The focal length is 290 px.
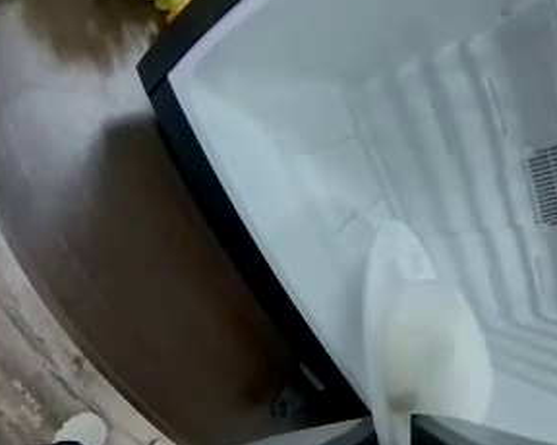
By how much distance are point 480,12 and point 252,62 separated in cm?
17.9

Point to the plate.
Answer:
(414,347)

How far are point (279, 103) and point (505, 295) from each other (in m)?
0.33

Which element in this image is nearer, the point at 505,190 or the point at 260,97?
the point at 260,97

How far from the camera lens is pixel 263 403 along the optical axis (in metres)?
0.18

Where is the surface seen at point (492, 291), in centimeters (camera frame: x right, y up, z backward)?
(25.7, -8.0, -28.5)

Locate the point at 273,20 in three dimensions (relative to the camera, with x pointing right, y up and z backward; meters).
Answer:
(-0.008, 0.091, -0.129)

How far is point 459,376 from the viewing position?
10.7 centimetres

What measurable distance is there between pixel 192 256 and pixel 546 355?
36.4 centimetres

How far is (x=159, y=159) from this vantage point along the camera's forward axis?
19.7 centimetres

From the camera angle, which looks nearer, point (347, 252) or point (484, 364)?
point (484, 364)

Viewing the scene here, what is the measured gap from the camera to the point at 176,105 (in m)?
0.16

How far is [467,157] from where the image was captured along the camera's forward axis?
26.0cm

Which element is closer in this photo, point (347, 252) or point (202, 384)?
point (202, 384)

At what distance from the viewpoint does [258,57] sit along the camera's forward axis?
15.8 cm

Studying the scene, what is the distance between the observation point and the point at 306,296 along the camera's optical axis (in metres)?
0.17

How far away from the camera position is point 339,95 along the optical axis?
27.4 centimetres

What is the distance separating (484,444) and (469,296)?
31.0 centimetres
